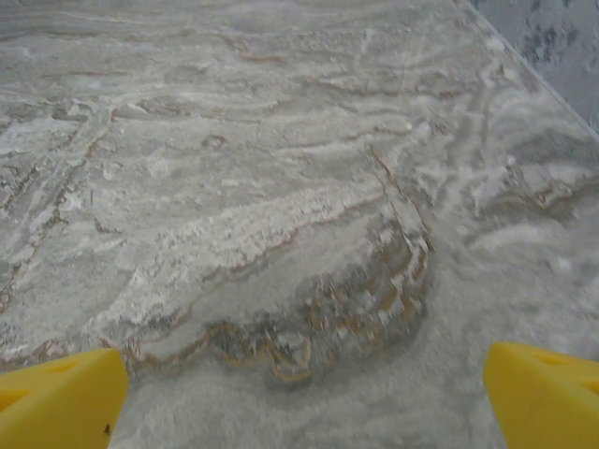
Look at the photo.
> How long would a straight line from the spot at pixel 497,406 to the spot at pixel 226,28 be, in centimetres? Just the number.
31.5
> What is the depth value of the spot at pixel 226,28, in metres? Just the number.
0.300
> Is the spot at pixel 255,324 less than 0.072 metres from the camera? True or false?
false
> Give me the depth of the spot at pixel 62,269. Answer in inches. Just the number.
7.1
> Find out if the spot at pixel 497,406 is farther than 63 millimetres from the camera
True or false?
true
